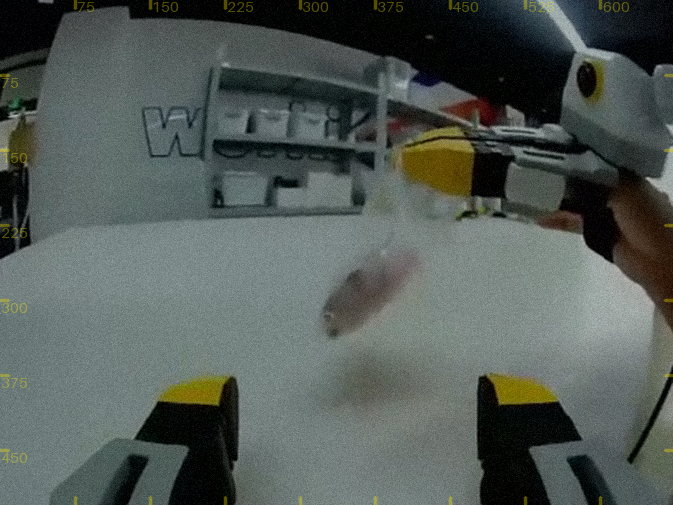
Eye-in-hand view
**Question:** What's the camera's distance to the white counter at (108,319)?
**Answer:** 23 centimeters

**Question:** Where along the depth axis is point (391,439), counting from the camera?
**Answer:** 13 centimeters

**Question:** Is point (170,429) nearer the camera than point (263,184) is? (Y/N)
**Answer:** Y

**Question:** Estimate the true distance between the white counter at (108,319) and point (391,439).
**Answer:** 27 centimeters

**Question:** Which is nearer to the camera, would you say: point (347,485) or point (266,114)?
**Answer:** point (347,485)

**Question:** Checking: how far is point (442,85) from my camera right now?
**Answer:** 396 centimeters

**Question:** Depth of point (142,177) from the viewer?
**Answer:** 223 centimeters

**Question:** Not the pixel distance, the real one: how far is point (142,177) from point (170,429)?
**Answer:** 282 centimeters

